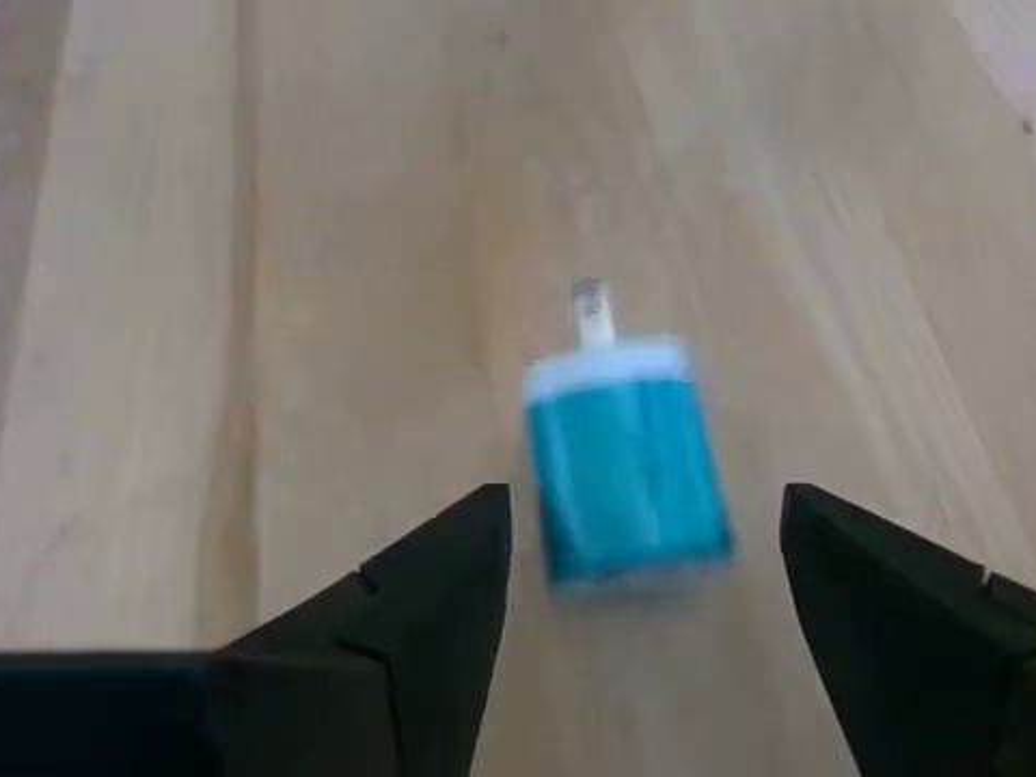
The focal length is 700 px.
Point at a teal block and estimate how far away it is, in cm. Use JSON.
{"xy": [624, 465], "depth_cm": 10.2}
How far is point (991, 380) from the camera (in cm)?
14.5
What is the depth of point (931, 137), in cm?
17.3
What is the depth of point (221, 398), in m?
0.136
